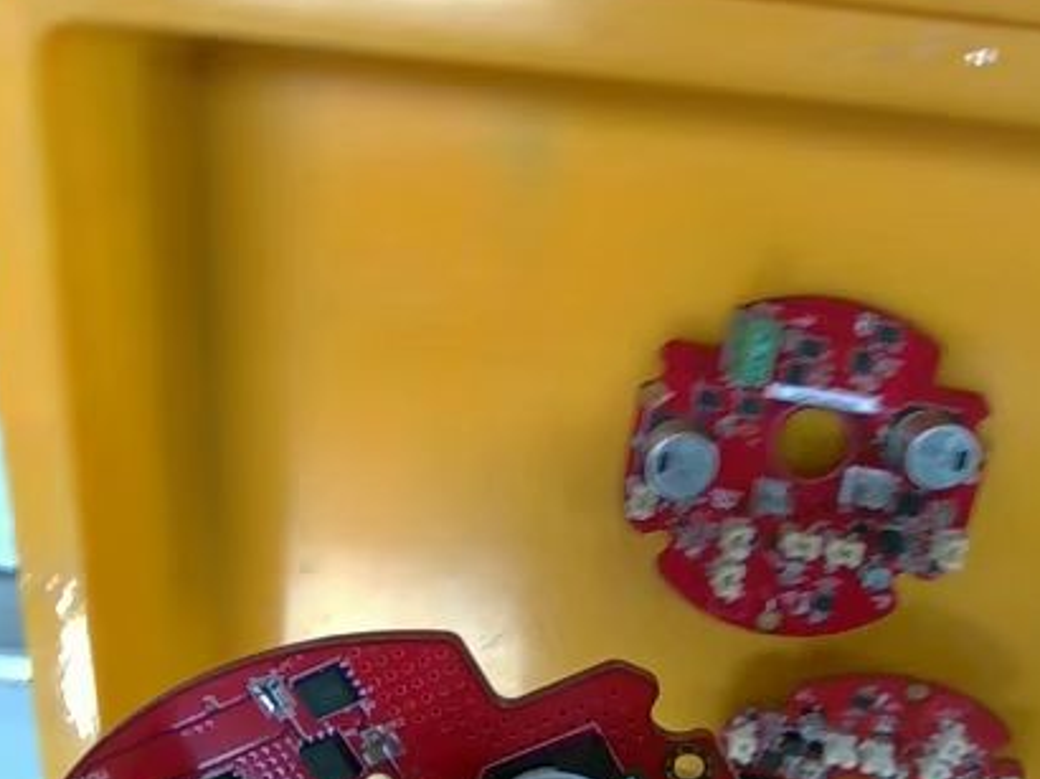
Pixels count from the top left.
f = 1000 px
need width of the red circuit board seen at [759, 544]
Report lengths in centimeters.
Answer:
9.0
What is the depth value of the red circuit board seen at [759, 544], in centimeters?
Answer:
26.0
